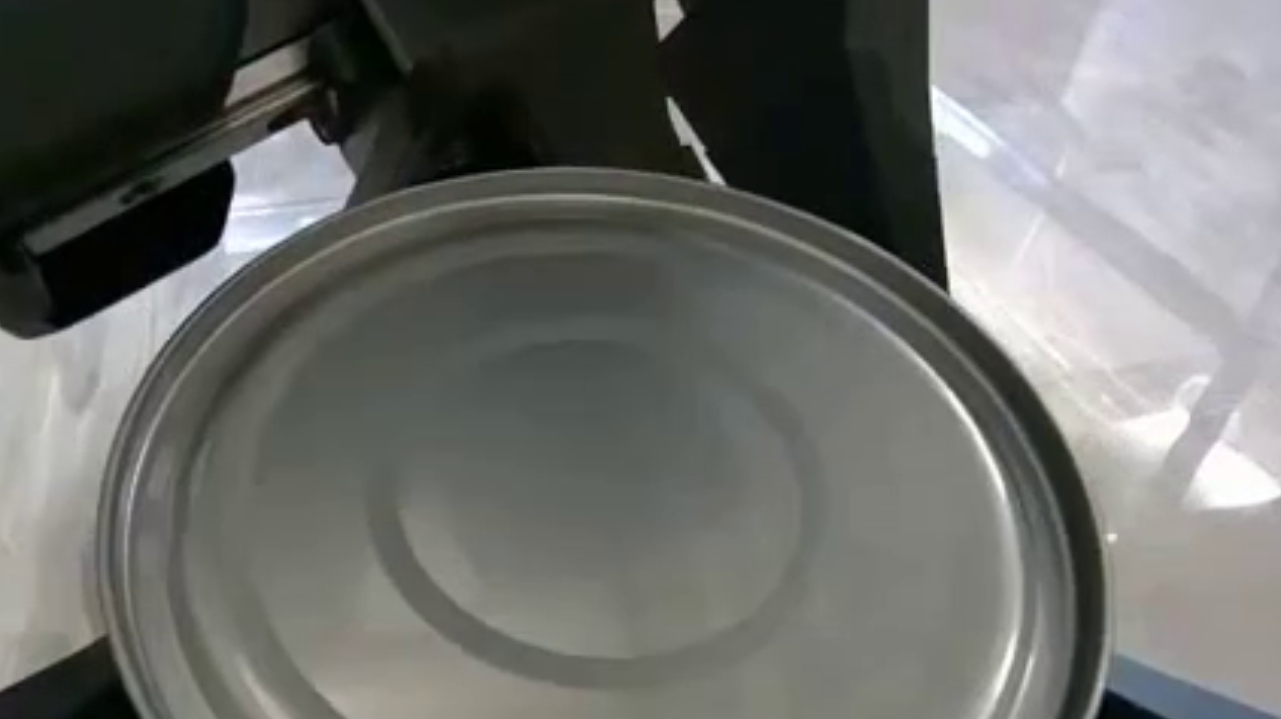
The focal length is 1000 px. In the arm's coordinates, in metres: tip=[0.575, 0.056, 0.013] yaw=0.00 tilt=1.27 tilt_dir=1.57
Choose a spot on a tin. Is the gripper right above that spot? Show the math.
Tin: at (602, 562)
Where the gripper would land: (603, 665)
Error right in the image: about -0.002 m
Error up in the image: about -0.008 m (measured parallel to the ground, though from here the point appears above the landing spot)
Image right, in the arm's axes = (cos(yaw), sin(yaw)) = (cos(0.00), sin(0.00)) = (1.000, 0.000)
Image up, in the arm's axes = (-sin(yaw), cos(yaw)) = (0.000, 1.000)
Move = error right * image right + error up * image up = -0.002 * (1.000, 0.000) + (-0.008) * (0.000, 1.000) = (-0.002, -0.008) m
Target = tip + move = (0.575, 0.056) + (-0.002, -0.008) = (0.573, 0.048) m
Distance to move = sqrt((-0.002)^2 + (-0.008)^2) = 0.008 m
Lined up (within 0.02 m)? 0.008 < 0.02, so yes
